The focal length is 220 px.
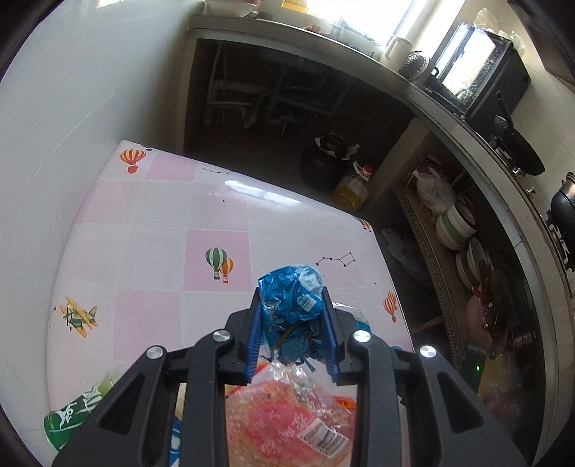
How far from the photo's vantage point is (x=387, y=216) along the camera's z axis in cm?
112.9

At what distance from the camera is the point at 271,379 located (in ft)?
0.575

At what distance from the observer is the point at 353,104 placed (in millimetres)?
1063

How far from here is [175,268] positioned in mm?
283

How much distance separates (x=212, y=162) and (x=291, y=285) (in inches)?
45.58

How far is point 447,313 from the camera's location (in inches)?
23.33

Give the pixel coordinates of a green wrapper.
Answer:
(72, 412)

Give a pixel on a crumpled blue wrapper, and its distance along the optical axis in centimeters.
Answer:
[291,297], 11.6 centimeters

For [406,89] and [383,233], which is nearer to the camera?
[406,89]

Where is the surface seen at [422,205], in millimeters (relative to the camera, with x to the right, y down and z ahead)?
(607, -164, 856)

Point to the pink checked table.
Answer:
(143, 252)

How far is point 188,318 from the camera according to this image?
0.253m

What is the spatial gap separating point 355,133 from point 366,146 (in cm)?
11.6

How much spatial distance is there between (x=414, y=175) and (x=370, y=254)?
0.597 meters

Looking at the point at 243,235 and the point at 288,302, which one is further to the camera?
the point at 243,235

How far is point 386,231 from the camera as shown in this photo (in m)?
1.203

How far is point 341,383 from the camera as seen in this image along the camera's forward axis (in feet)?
0.218

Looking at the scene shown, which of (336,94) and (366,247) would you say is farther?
(336,94)

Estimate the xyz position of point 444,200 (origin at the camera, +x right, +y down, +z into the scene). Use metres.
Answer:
(0.664, -0.176, 0.758)

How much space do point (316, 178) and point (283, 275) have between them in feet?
3.583
